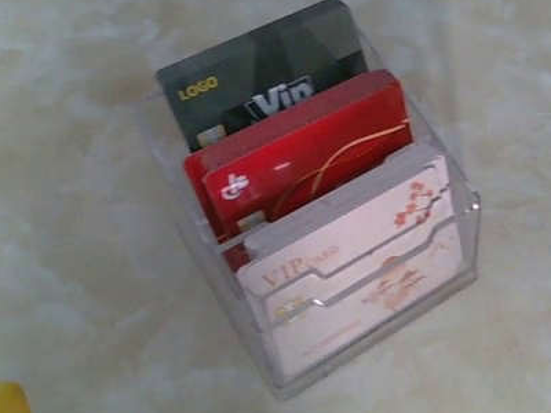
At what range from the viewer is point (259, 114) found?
0.727ft

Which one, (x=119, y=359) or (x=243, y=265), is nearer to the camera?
(x=243, y=265)

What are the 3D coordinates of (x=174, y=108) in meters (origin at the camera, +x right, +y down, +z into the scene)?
(-0.038, -0.037, 0.209)

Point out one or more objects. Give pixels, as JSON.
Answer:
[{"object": "clear plastic box", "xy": [292, 371]}]

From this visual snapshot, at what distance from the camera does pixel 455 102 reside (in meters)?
0.29

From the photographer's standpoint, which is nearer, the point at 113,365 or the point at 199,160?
the point at 199,160

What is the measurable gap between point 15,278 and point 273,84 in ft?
0.47

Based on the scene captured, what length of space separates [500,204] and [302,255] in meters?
0.12

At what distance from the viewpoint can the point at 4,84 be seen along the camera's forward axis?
0.30 metres

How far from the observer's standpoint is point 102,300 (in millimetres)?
241

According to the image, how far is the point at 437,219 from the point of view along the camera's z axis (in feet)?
0.72

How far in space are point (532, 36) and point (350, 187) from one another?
19.0 cm

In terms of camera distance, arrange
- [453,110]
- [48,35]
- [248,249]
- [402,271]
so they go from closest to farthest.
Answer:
[248,249] < [402,271] < [453,110] < [48,35]

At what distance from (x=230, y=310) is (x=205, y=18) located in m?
0.18

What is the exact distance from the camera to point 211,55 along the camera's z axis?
21.3cm

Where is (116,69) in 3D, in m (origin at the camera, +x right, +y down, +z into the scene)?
(-0.088, -0.076, 0.306)

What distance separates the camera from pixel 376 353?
0.23 metres

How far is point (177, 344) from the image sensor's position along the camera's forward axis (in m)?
0.23
